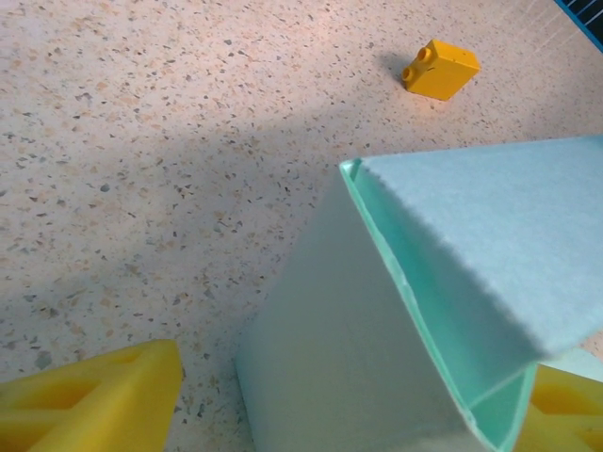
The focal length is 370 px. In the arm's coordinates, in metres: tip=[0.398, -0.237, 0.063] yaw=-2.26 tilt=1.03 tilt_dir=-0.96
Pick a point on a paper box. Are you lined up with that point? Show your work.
Paper box: pixel (377, 358)
Going straight down, the gripper lands at: (306, 360)
Gap right in the image ~ -0.004 m
Gap up in the image ~ -0.005 m
Image right, in the arm's axes = (cos(yaw), sin(yaw)) = (cos(-2.26), sin(-2.26)) = (-0.636, -0.772)
Image up, in the arm's axes = (-sin(yaw), cos(yaw)) = (0.772, -0.636)
Move = gap right * image right + gap up * image up = -0.004 * (-0.636, -0.772) + (-0.005) * (0.772, -0.636) = (-0.001, 0.006) m
New position = tip + move = (0.398, -0.237) + (-0.001, 0.006) = (0.397, -0.231) m
Length of the move = sqrt((-0.001)**2 + 0.006**2) = 0.006 m
Lined up (within 0.02 m)? 0.006 < 0.02, so yes
